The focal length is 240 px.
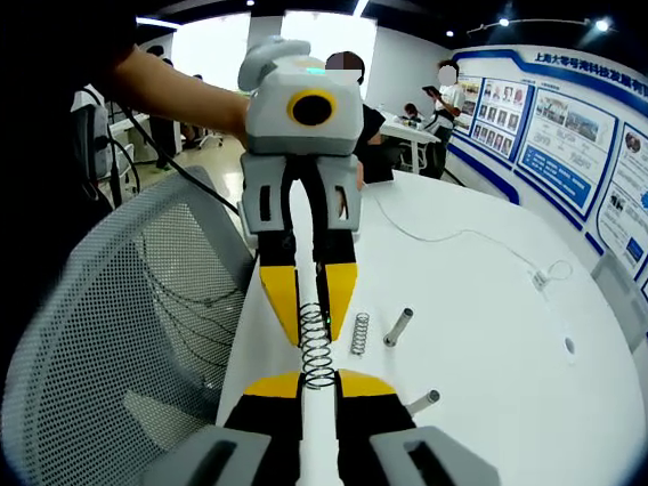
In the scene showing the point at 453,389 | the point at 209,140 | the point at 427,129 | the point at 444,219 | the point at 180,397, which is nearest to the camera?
the point at 180,397

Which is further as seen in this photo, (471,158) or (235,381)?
(471,158)

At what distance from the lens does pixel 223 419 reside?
165mm

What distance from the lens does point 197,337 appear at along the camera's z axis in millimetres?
240

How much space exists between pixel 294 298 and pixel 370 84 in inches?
183.72

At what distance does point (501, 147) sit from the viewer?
2.311 meters

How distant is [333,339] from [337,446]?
5.13 inches

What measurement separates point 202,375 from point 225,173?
8.702 feet

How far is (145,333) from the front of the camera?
177 mm

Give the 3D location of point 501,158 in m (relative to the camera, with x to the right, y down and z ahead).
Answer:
(2.274, -1.135, 2.335)

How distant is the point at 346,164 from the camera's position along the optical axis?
0.168m

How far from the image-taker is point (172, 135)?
2585 millimetres

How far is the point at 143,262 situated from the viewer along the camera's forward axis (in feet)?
0.619

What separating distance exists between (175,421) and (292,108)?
29.7 cm

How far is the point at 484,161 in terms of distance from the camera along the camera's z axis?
2724mm

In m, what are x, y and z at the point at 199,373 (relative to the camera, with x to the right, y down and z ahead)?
(-0.147, 0.152, 0.225)

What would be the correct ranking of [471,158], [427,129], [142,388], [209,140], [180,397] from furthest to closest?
1. [209,140]
2. [471,158]
3. [427,129]
4. [180,397]
5. [142,388]

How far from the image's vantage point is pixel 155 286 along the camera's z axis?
0.201 metres

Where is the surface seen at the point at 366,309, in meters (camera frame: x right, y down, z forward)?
(0.055, 0.086, 0.298)

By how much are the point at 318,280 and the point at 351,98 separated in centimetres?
11.3

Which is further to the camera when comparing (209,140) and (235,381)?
(209,140)
